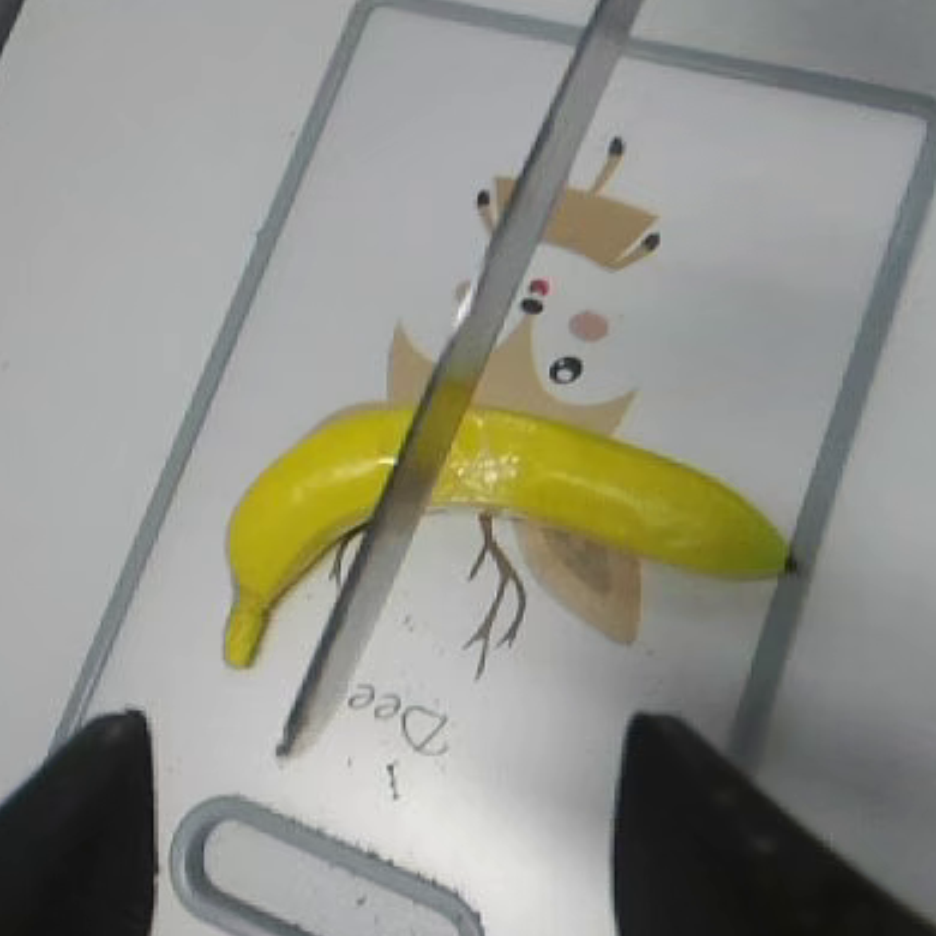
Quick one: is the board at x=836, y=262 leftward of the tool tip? Nope.
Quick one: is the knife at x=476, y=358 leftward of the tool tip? Nope.
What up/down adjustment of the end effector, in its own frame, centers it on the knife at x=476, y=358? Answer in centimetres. 2.6 cm down.
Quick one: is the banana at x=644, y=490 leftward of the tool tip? Nope.
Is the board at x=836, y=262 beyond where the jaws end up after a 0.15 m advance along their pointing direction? Yep.
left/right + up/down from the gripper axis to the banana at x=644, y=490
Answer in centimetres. 8.1 cm to the right; 5.1 cm down.
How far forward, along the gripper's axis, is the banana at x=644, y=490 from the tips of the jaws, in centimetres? ~23.1 cm.
